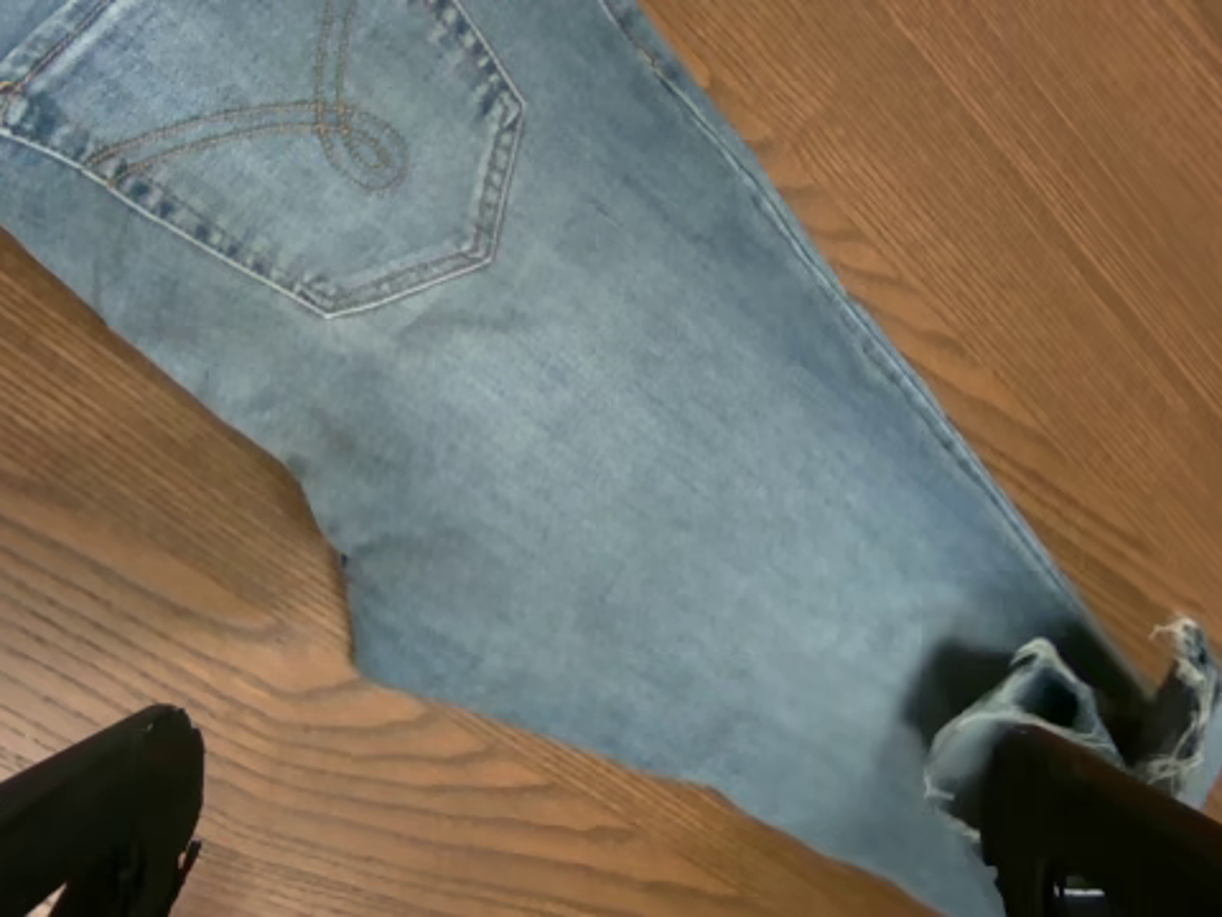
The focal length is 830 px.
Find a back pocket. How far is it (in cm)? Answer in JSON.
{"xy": [299, 126], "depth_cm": 29.3}
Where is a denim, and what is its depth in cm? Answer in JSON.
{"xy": [411, 212], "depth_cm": 31.0}
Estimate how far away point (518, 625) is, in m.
0.339
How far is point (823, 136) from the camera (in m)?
0.374
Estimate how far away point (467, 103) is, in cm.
31.4
